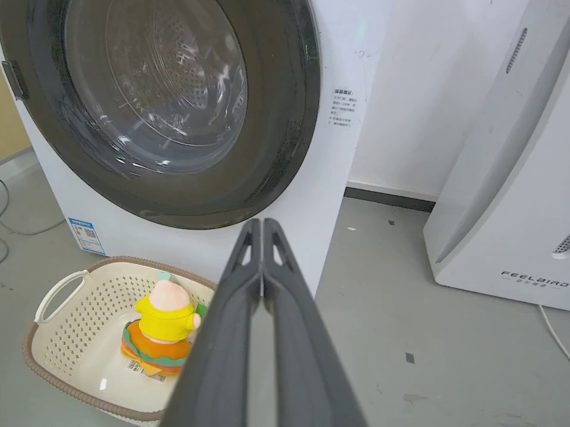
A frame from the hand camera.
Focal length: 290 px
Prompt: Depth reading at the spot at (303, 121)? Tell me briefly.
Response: Depth: 35 cm.

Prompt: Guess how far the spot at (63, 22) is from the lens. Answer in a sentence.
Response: That's 38 cm.

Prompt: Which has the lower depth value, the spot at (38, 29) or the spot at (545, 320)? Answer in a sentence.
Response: It's the spot at (38, 29).

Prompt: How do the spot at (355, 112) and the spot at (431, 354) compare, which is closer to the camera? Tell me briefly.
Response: The spot at (355, 112), I think.

